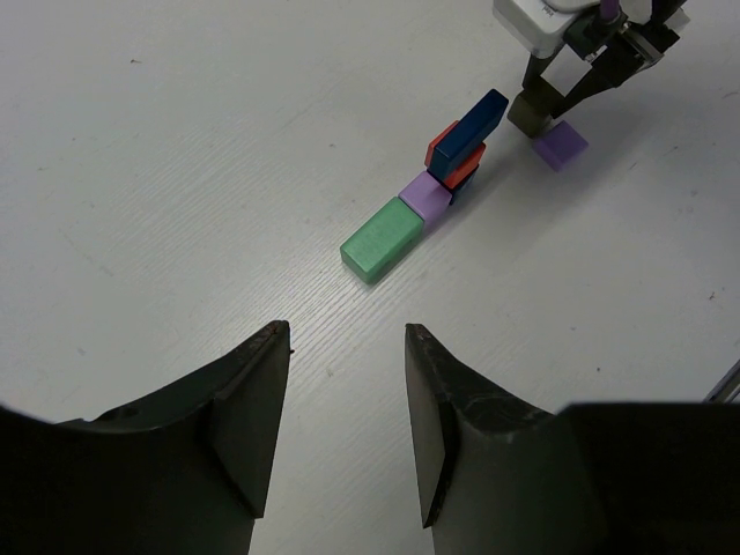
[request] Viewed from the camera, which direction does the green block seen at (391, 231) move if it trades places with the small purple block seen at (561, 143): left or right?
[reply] right
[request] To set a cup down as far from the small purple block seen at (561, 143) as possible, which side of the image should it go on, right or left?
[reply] left
